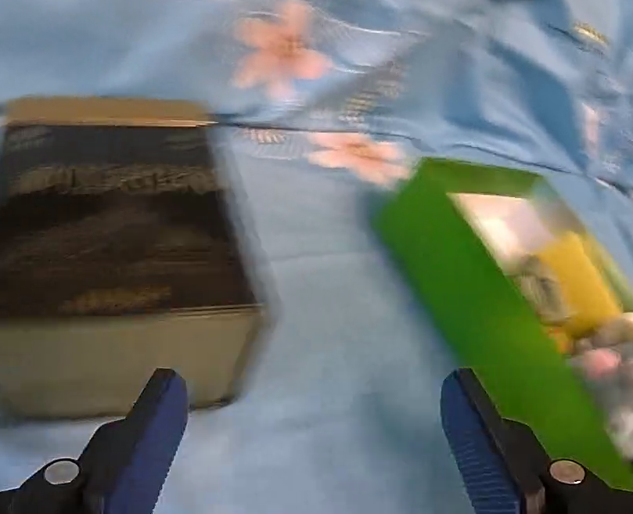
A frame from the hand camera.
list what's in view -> A dark-topped box, an open green box with assorted items in it, a flowered blue cloth and two gripper fingers.
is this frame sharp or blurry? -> Blurry, looks like motion blur
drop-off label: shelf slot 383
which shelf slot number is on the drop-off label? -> The drop-off label says shelf slot 383.
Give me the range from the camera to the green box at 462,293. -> around 308 millimetres
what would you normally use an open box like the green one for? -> Holding or storing small items
